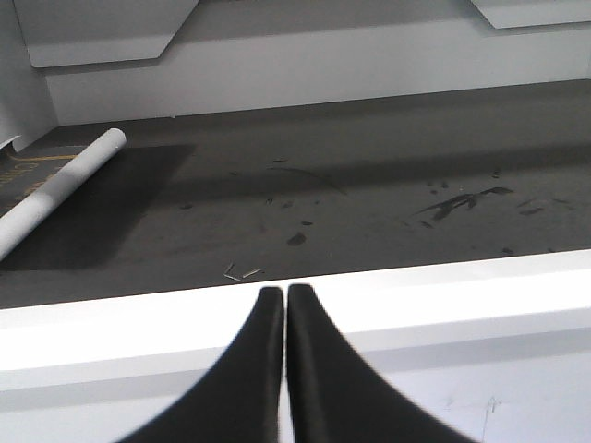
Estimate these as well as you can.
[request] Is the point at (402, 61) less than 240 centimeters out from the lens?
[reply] yes
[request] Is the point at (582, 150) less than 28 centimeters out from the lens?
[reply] no
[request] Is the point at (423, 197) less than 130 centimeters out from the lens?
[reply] yes
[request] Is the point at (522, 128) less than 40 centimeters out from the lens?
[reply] no
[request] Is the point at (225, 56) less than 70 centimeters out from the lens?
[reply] no
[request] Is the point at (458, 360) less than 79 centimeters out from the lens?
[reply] yes
